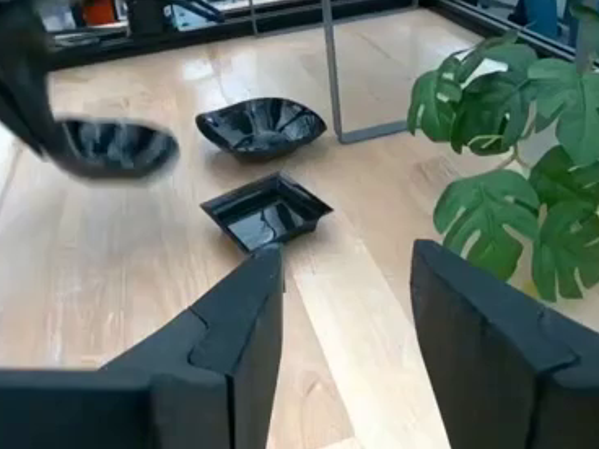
Q1. will need to grip the small square black plate at (269,210), how wide is it
A1. roughly 6.0 centimetres

Q2. I'd like to know the width of the glossy black plate at (262,127).
A2. roughly 8.4 centimetres

Q3. Need depth of the glossy black plate at (262,127) from the camera.
A3. roughly 41.9 centimetres

